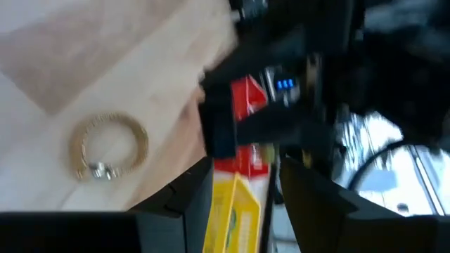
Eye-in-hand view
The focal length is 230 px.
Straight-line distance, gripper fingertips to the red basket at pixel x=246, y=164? About 208 millimetres from the red basket at pixel x=246, y=164.
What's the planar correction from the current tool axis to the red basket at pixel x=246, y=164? In the end effector's frame, pointing the fingers straight at the red basket at pixel x=246, y=164 calls for a shift of 18 millimetres to the right and 101 millimetres down.
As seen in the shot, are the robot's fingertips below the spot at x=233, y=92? Yes.
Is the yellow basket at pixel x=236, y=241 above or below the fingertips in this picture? In the picture, the yellow basket at pixel x=236, y=241 is below the fingertips.
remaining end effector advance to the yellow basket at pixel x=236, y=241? Approx. 147 millimetres.
